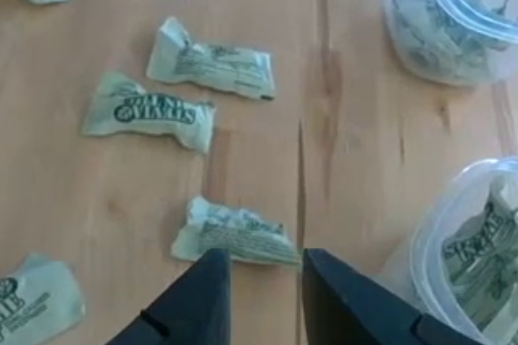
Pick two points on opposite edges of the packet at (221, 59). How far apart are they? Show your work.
True size: about 5.5 cm
Edges: (154, 47), (272, 69)
Apparent size = sqrt((272 - 154)^2 + (69 - 47)^2) = 120 px
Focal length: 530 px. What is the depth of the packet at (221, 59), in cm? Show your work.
Distance = focal length * true size / apparent size = 530 * 5.5 / 120 = 24.3 cm
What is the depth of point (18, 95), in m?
0.213
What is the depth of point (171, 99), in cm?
22.0
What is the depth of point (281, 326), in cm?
20.5
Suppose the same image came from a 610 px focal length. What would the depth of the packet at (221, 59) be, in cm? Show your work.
Distance = focal length * true size / apparent size = 610 * 5.5 / 120 = 28.0 cm
